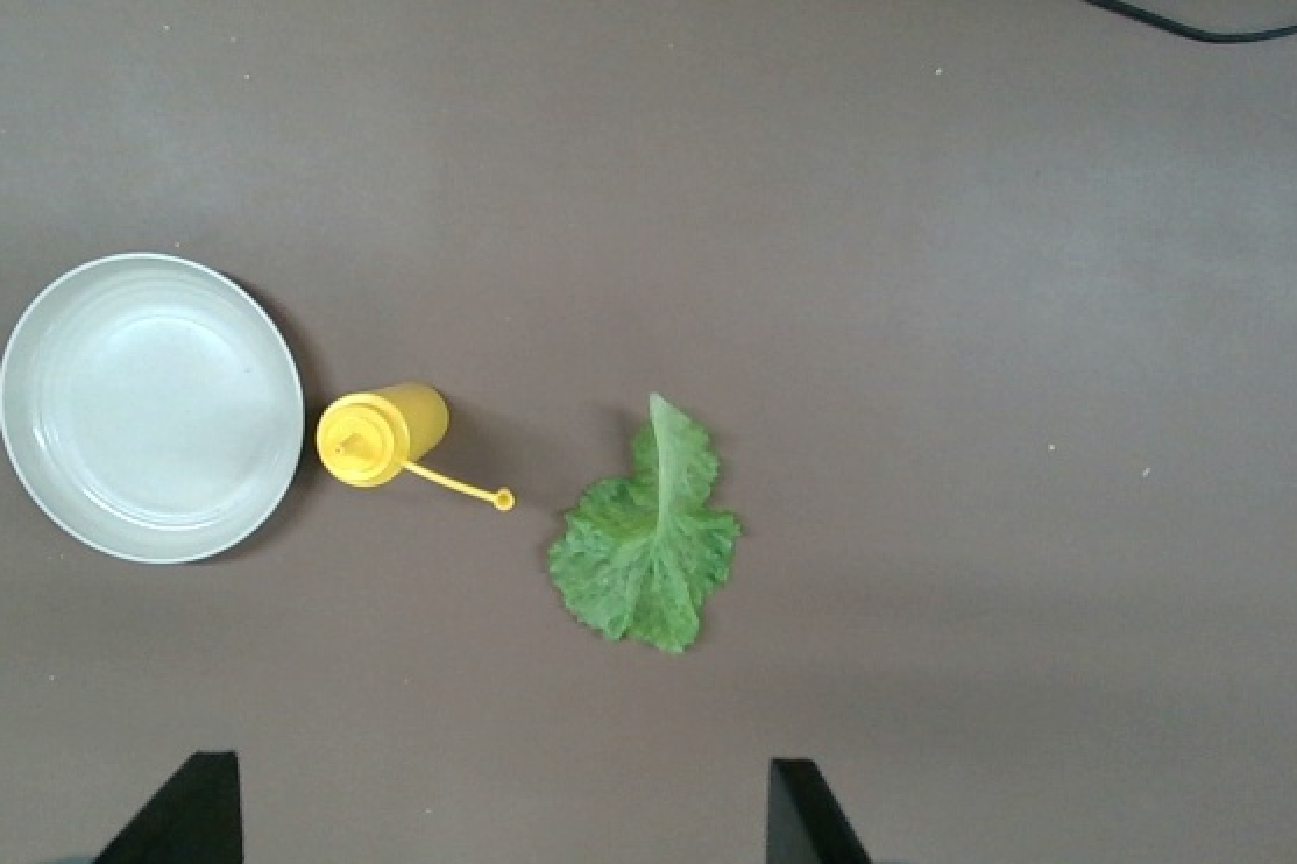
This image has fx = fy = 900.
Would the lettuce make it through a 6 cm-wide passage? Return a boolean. false
